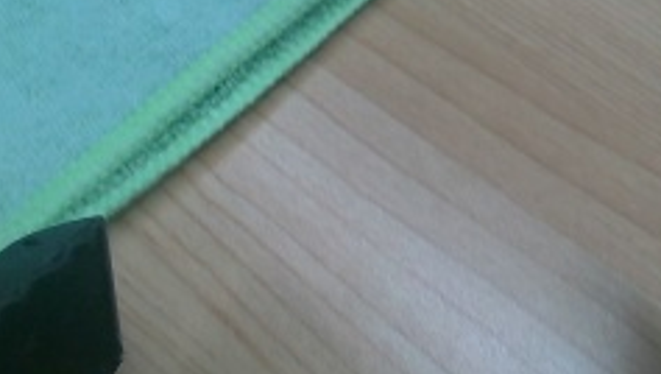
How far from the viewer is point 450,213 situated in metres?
0.12

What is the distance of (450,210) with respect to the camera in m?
0.12

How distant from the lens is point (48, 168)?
0.13m

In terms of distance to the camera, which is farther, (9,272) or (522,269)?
(522,269)

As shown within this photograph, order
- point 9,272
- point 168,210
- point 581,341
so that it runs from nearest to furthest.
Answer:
1. point 9,272
2. point 581,341
3. point 168,210

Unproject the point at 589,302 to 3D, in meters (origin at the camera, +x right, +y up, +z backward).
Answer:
(0.047, -0.021, -0.107)

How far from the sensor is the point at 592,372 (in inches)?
3.99

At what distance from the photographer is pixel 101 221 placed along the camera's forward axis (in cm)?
8.3

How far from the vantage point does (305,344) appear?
108mm

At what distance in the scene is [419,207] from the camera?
0.391 ft

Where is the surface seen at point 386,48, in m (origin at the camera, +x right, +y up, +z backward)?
(0.013, 0.032, -0.139)

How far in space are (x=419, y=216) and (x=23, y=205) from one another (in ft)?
0.26

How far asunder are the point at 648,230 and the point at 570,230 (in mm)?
15

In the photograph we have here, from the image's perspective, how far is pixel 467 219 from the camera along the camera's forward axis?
0.384ft

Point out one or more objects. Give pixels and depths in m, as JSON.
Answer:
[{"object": "cloth", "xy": [87, 20], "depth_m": 0.141}]

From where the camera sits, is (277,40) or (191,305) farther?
(277,40)

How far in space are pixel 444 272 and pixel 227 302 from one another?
4.1cm

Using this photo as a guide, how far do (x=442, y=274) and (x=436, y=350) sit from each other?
14 mm
